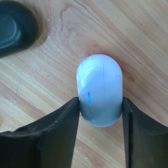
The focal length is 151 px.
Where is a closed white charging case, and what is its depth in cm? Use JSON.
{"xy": [99, 88], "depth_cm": 12.2}
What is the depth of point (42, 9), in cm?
12.9
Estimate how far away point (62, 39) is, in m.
0.14
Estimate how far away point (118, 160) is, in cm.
17.7
